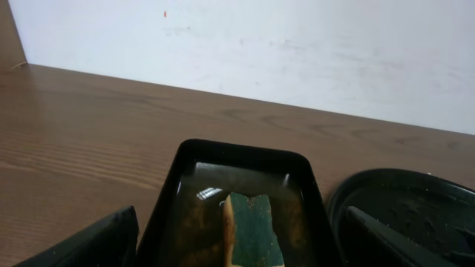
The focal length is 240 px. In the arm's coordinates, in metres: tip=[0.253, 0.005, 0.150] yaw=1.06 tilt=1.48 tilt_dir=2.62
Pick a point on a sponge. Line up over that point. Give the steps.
Sponge: pixel (252, 222)
Where the gripper would land: below the image
Gap right in the image ≈ 0.034 m
Gap up in the image ≈ 0.104 m
Image right, in the arm's axes = (cos(yaw), sin(yaw)) = (cos(1.06), sin(1.06)) = (0.489, 0.872)
Image up, in the arm's axes = (-sin(yaw), cos(yaw)) = (-0.872, 0.489)
Move = gap right * image right + gap up * image up = 0.034 * (0.489, 0.872) + 0.104 * (-0.872, 0.489) = (-0.074, 0.081) m
Target = tip + move = (0.253, 0.005) + (-0.074, 0.081) = (0.179, 0.086) m
Distance to move = sqrt((-0.074)^2 + 0.081^2) = 0.110 m
Lined up before the move (within 0.02 m)? 0.110 >= 0.02, so no
